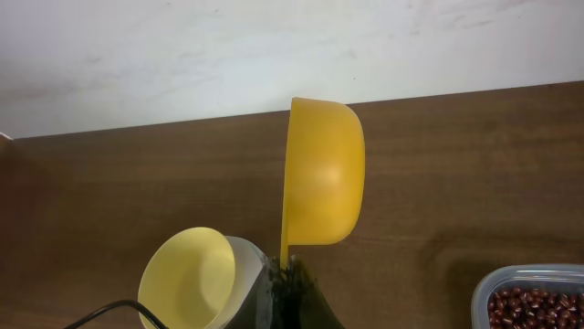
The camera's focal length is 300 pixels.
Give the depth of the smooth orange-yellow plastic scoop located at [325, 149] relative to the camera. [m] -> about 0.100 meters
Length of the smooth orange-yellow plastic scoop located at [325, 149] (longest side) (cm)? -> about 5.3 centimeters
